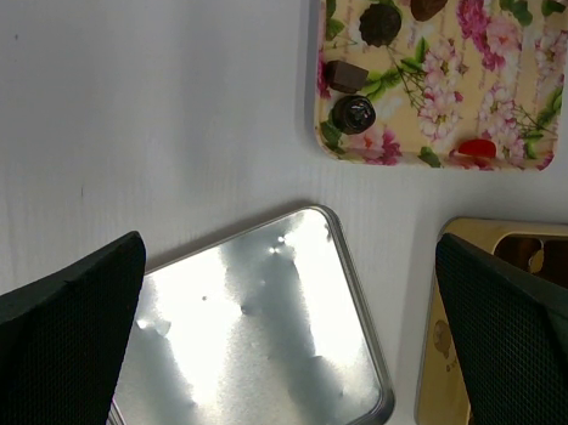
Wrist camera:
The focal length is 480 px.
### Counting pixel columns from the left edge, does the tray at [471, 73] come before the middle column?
no

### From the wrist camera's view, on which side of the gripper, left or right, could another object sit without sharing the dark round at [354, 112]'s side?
left

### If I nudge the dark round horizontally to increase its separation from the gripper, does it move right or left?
right

